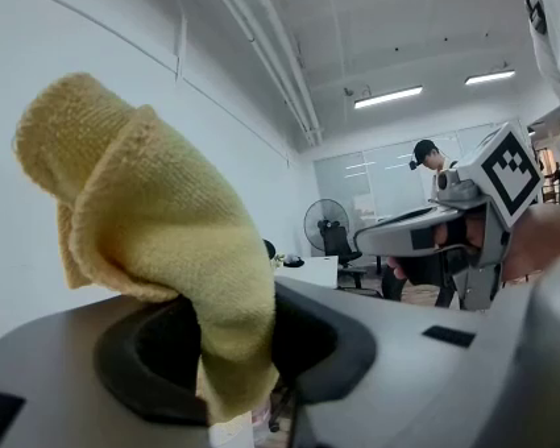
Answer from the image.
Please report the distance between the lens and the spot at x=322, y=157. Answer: 4.098m, roughly.
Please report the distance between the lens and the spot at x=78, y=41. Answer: 0.257m, roughly.
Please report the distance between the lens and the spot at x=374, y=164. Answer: 3.854m, roughly.
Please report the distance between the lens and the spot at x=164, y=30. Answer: 0.639m, roughly.
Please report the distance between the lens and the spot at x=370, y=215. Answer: 3.965m, roughly.
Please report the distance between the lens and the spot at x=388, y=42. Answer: 2.306m, roughly.
